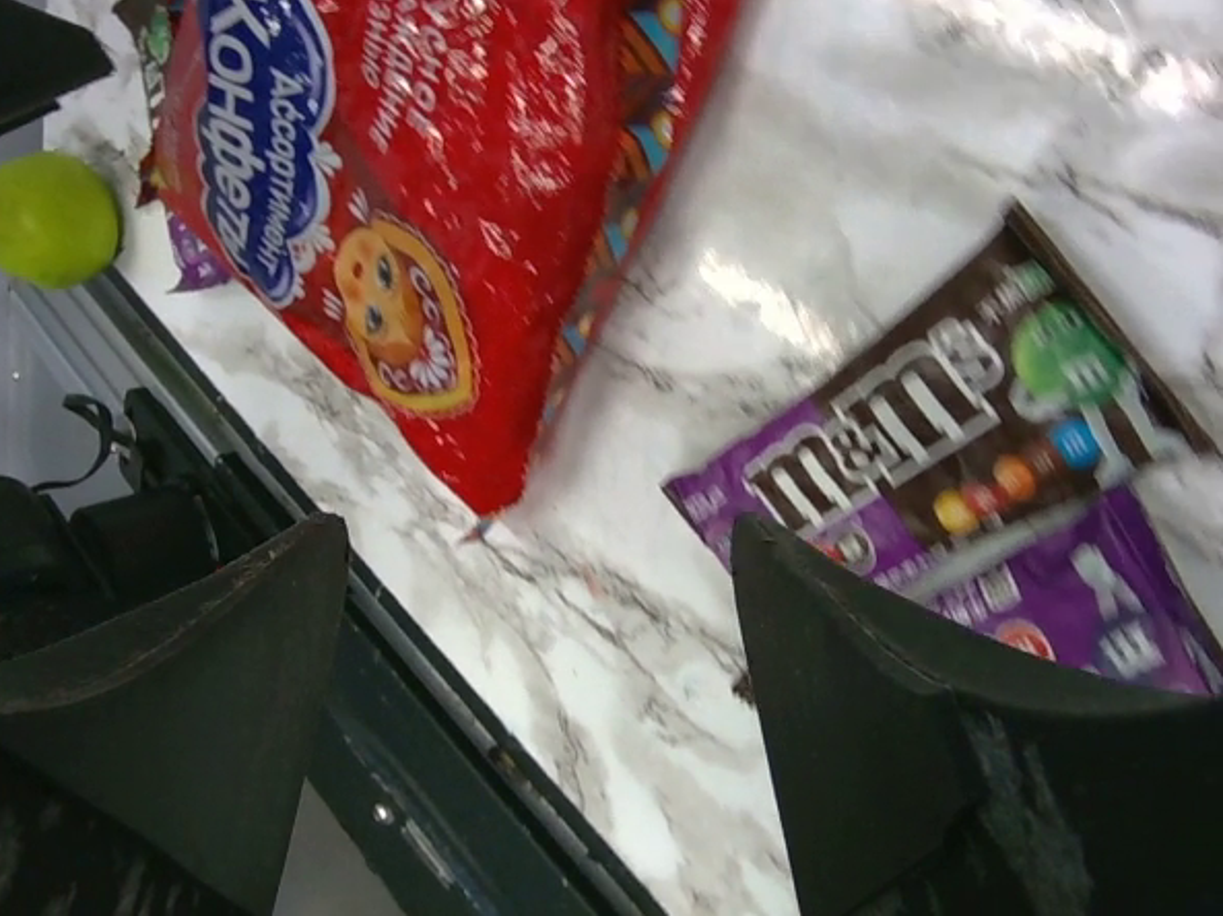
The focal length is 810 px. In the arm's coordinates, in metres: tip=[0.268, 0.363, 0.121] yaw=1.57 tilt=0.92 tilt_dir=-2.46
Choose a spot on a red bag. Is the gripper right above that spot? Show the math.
Red bag: at (423, 122)
Where the gripper would land: (759, 443)
Gap right in the image ≈ -0.087 m
Gap up in the image ≈ 0.086 m
Image right, in the arm's axes = (cos(yaw), sin(yaw)) = (cos(1.57), sin(1.57)) = (0.001, 1.000)
Image up, in the arm's axes = (-sin(yaw), cos(yaw)) = (-1.000, 0.001)
Move = gap right · image right + gap up · image up = -0.087 · (0.001, 1.000) + 0.086 · (-1.000, 0.001) = (-0.086, -0.087) m
New position = tip + move = (0.268, 0.363) + (-0.086, -0.087) = (0.182, 0.276) m
Length of the move = √((-0.086)² + (-0.087)²) = 0.122 m
Lined up (within 0.02 m)? 0.122 ≥ 0.02, so no
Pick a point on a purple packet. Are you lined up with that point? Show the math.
Purple packet: at (1087, 597)
Where the gripper would land: (759, 443)
Gap right in the image ≈ 0.078 m
Gap up in the image ≈ -0.024 m
Image right, in the arm's axes = (cos(yaw), sin(yaw)) = (cos(1.57), sin(1.57)) = (0.001, 1.000)
Image up, in the arm's axes = (-sin(yaw), cos(yaw)) = (-1.000, 0.001)
Move = gap right · image right + gap up · image up = 0.078 · (0.001, 1.000) + (-0.024) · (-1.000, 0.001) = (0.024, 0.078) m
New position = tip + move = (0.268, 0.363) + (0.024, 0.078) = (0.292, 0.441) m
Length of the move = √(0.024² + 0.078²) = 0.082 m
Lined up (within 0.02 m)? 0.082 ≥ 0.02, so no
